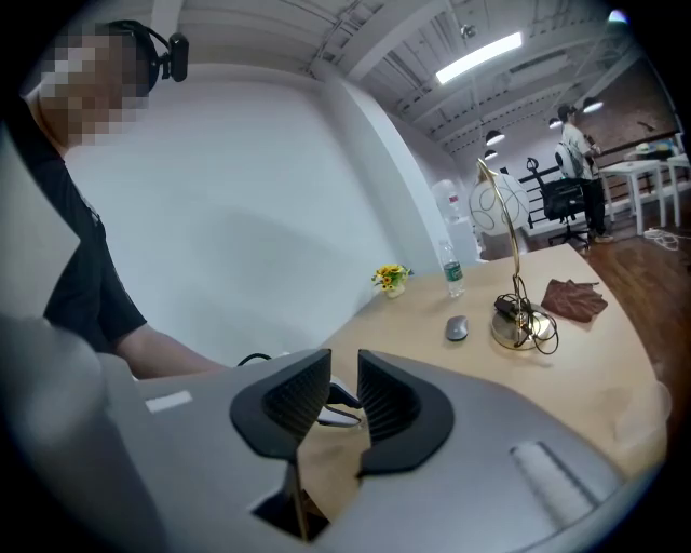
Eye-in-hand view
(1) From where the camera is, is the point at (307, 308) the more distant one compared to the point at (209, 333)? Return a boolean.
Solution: true
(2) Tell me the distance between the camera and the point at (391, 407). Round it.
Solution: 3 in
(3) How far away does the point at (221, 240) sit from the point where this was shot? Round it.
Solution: 22 in
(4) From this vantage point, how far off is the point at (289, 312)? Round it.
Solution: 27 in
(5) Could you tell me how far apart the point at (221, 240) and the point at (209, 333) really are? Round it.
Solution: 15 in
